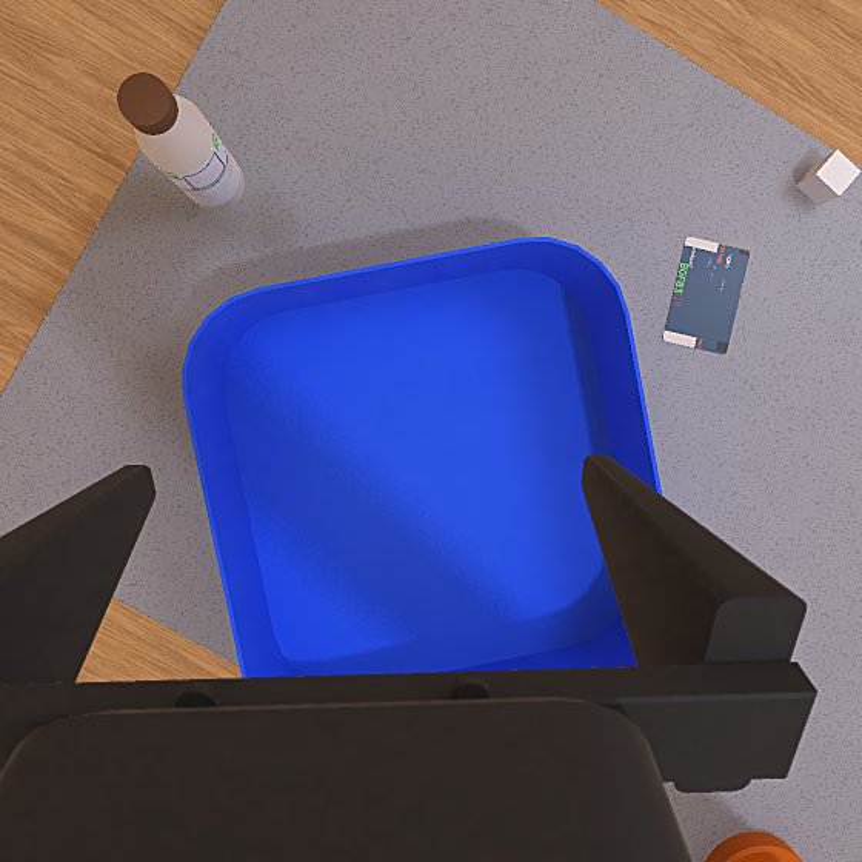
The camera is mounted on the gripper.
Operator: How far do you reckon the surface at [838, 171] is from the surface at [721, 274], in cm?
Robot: 11 centimetres
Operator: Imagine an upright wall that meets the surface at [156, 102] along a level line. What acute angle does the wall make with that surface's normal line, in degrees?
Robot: 0 degrees
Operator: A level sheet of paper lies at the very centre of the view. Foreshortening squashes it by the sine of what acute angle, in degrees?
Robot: 87 degrees
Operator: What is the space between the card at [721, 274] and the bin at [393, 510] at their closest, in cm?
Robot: 6 centimetres
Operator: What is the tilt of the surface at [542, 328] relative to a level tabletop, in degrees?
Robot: 0 degrees
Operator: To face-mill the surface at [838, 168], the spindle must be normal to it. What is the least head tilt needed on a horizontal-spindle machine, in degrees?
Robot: 90 degrees
